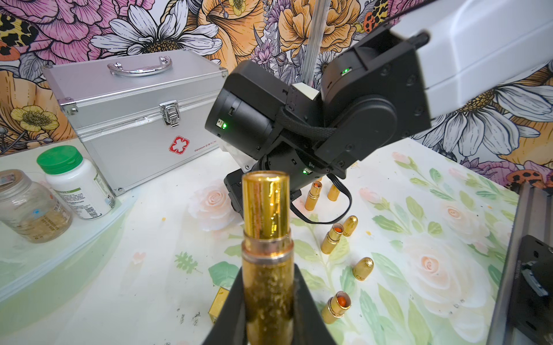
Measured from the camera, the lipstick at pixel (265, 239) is 65 millimeters away.
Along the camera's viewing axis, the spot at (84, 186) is 275 millimeters out.
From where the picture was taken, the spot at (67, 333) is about 216 millimeters away.
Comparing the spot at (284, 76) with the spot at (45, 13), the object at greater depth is the spot at (284, 76).
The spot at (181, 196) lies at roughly 361 millimeters from the camera.
